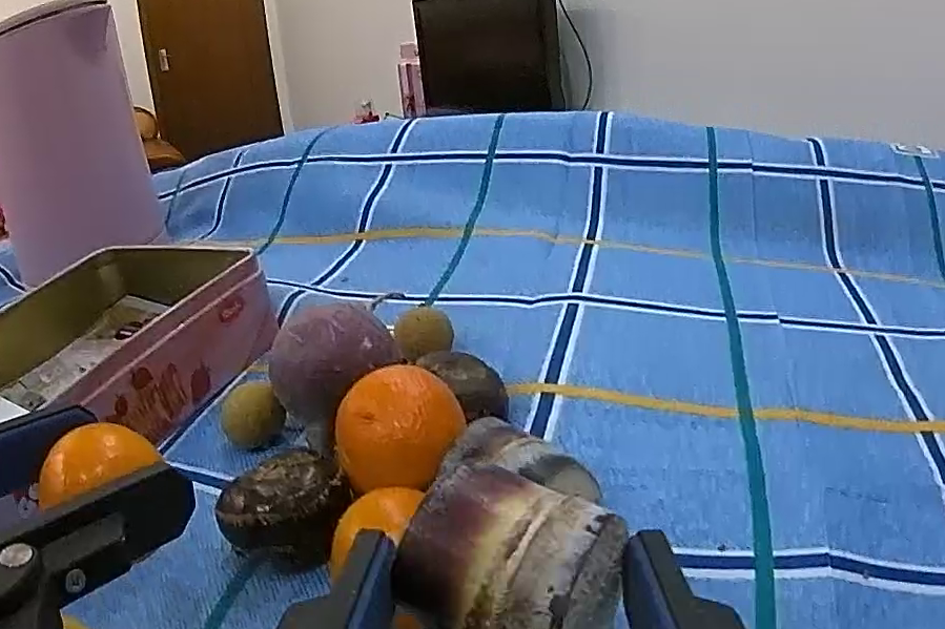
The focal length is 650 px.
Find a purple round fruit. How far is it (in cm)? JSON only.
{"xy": [326, 347], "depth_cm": 22.1}
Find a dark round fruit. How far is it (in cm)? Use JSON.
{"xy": [285, 508], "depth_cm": 18.0}
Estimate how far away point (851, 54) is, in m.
1.117
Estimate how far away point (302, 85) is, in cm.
369.7
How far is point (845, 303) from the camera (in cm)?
31.0
